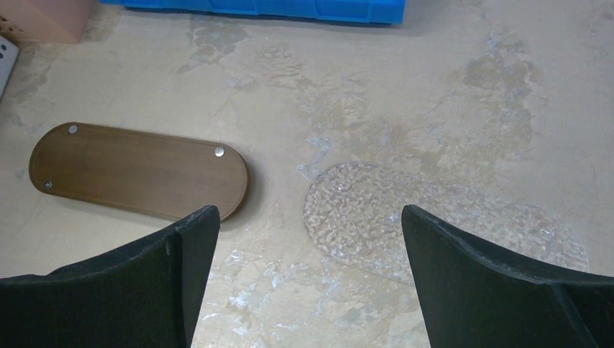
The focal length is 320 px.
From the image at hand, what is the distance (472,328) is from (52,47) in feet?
2.21

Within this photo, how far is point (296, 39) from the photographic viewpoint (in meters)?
0.44

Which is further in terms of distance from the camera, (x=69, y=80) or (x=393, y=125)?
(x=69, y=80)

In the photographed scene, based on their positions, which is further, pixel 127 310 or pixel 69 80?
pixel 69 80

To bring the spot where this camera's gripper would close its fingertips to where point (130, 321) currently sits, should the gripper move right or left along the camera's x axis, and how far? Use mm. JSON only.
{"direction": "left", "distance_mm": 44}

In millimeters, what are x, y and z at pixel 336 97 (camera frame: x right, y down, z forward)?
(30, -105, 404)

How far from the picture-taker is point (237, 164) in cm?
36.9

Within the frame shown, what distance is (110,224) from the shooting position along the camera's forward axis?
402 mm

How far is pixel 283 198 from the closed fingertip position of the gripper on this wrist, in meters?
0.23

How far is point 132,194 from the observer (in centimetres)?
38.0

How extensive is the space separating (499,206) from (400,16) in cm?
25.2

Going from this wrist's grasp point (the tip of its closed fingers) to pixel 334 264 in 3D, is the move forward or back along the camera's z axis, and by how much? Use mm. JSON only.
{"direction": "forward", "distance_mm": 199}

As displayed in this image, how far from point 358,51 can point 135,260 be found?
402mm

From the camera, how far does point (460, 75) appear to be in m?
0.39

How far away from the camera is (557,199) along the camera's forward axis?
13.10 inches

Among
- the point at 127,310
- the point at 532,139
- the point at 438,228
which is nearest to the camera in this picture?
the point at 127,310

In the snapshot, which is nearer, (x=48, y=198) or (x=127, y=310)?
(x=127, y=310)

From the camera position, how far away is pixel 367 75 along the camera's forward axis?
406mm

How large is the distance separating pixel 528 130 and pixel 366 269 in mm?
244

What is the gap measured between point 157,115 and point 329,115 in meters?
0.24

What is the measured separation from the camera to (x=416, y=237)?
0.422 ft

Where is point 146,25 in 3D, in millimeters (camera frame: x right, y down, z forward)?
(-260, -241, 486)

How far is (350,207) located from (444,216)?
10.3 cm

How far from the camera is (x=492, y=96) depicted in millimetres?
375

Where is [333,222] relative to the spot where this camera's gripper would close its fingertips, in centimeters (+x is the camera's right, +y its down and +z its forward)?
(2.5, 3.4, 21.2)

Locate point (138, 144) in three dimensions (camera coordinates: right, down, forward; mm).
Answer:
(-222, -44, 397)

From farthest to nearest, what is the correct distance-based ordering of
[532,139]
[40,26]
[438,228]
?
[40,26] → [532,139] → [438,228]
